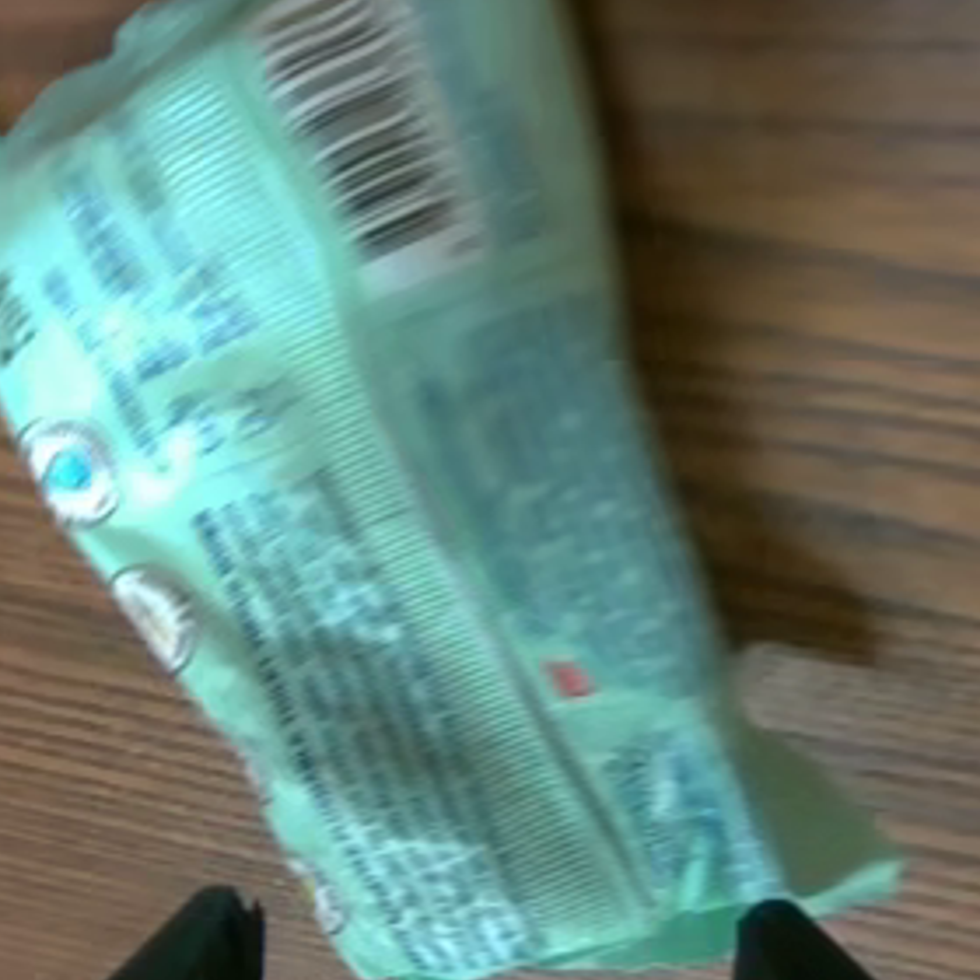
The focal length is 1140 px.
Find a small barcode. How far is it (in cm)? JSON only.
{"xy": [348, 82], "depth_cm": 10.3}
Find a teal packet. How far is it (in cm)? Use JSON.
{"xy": [271, 250], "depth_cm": 10.8}
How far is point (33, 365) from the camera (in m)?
0.116
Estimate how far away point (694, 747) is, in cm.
12.2
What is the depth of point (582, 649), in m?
0.119
